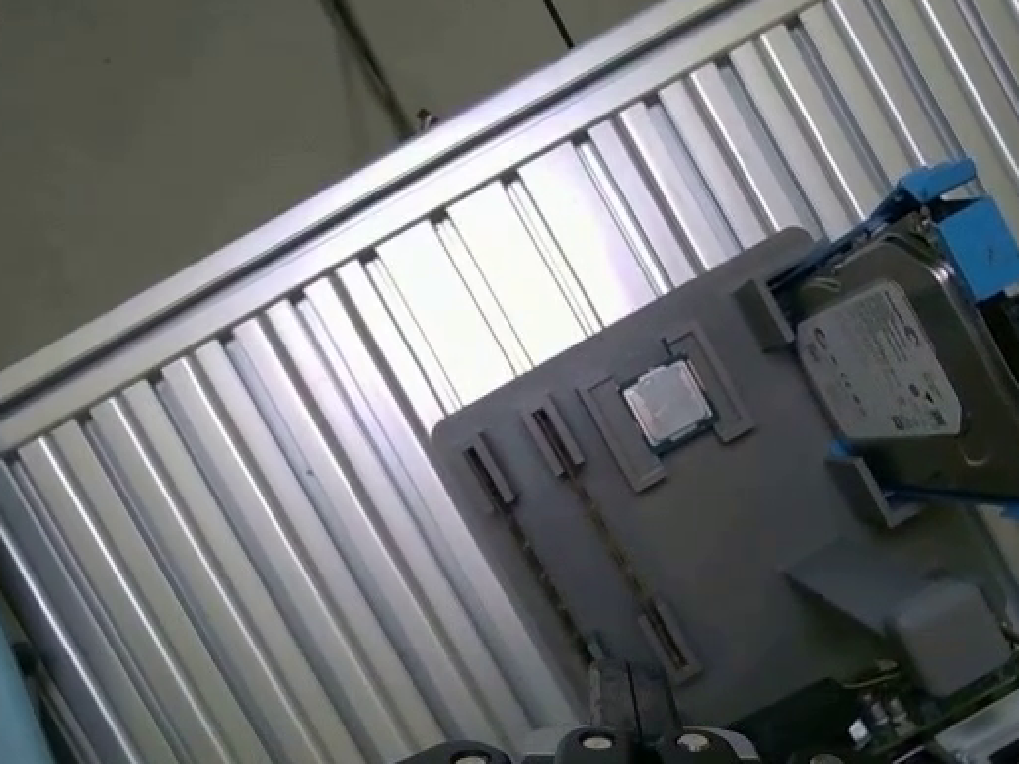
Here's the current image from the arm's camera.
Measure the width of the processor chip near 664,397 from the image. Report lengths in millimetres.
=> Around 33 mm, I'd say.
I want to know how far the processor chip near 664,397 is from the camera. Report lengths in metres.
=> 0.361 m, roughly.
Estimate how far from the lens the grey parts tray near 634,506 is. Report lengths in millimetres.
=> Depth: 372 mm.
